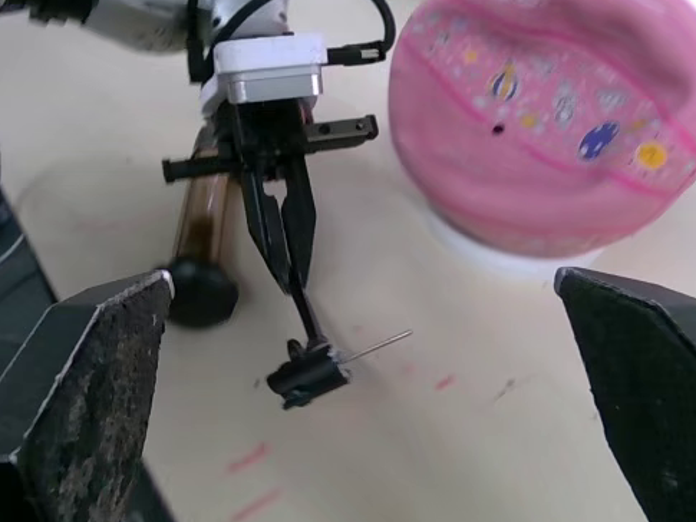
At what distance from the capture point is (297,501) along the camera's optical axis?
0.230 m

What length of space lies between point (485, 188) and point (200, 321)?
0.552 ft

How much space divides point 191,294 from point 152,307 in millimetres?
200

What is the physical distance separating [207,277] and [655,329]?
0.239 m

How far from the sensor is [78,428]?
0.064 meters

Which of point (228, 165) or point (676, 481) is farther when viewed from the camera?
point (228, 165)

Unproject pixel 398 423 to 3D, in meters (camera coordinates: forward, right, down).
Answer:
(0.260, 0.023, 0.075)

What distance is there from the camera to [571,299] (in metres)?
0.100

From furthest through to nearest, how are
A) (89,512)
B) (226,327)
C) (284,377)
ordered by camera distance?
1. (226,327)
2. (284,377)
3. (89,512)

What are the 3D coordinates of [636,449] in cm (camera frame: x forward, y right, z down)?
(8.2, 4.1, 2.7)

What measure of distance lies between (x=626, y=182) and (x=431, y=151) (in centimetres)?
10.4

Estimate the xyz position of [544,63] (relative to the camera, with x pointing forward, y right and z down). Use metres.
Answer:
(0.305, 0.106, -0.106)

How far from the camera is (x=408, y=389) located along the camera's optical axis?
275 mm

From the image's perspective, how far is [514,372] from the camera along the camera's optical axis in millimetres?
285

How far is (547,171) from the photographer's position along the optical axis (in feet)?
0.975

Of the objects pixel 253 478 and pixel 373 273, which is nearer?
pixel 253 478

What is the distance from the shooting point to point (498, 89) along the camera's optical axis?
0.324m

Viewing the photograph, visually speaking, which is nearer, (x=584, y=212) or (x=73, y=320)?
(x=73, y=320)

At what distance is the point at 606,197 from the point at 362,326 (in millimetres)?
136

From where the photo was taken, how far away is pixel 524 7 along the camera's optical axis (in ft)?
0.978

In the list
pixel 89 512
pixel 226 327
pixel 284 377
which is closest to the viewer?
pixel 89 512

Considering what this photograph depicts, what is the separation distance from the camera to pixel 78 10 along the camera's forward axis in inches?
11.34

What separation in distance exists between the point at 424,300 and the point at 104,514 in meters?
0.262
